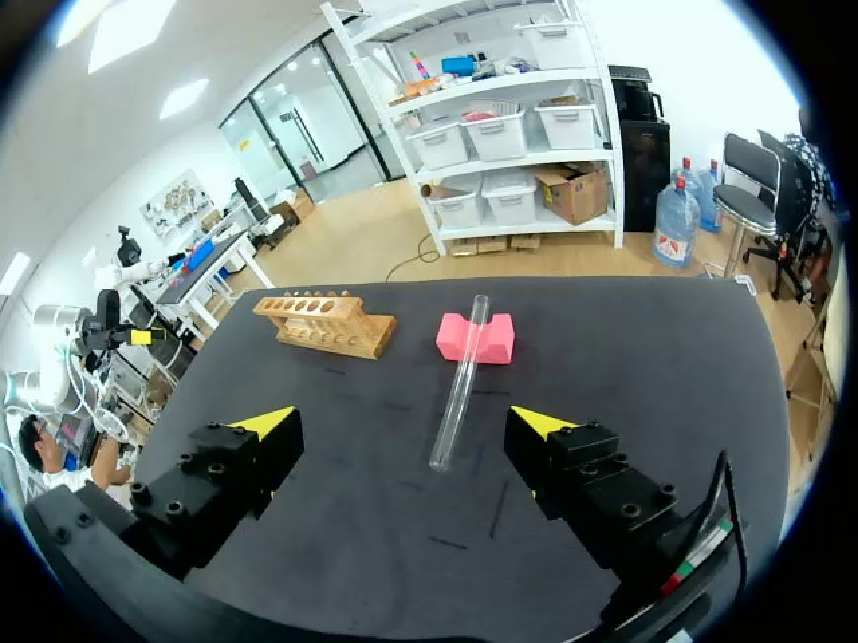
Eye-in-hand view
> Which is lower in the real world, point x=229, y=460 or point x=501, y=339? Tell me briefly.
Point x=501, y=339 is lower.
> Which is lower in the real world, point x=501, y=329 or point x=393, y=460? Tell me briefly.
Point x=393, y=460 is lower.
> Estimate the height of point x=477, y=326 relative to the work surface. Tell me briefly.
Its height is 3.2 centimeters.
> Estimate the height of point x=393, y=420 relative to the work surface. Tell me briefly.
Its height is 0.0 centimeters.
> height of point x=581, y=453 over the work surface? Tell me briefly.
It's 19.1 centimeters up.
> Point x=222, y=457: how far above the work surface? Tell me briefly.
Its height is 23.0 centimeters.
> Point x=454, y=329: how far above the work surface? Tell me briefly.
Its height is 3.7 centimeters.
